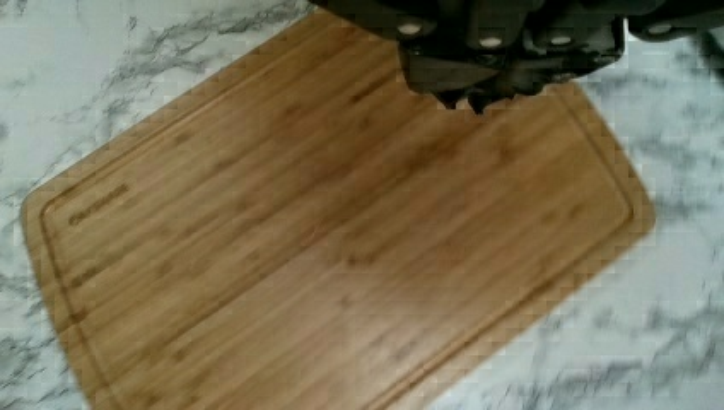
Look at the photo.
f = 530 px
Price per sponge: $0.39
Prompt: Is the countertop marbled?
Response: Yes, it is.

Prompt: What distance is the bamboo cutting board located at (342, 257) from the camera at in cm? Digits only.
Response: 38.6

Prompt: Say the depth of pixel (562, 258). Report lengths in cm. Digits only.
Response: 38.5

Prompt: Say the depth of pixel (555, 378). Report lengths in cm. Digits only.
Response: 37.1

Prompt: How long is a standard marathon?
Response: A standard marathon is about 42.2 kilometers long.

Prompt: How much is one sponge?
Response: $0.39 each

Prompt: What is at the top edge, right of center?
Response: It is a black robot gripper.

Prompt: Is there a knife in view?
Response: No, there is no knife in view.

